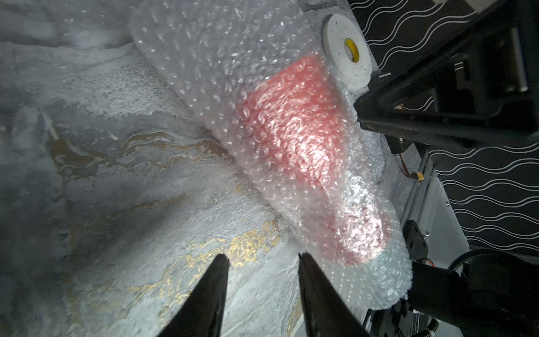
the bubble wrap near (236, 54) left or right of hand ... left
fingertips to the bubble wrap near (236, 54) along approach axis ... 7.3 centimeters
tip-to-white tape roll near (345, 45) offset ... 13.7 centimeters right, 11.0 centimeters up, 31.4 centimeters forward
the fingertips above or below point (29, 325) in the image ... above
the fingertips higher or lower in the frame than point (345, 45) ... lower
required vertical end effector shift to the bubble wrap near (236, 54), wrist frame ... 9.1 centimeters up
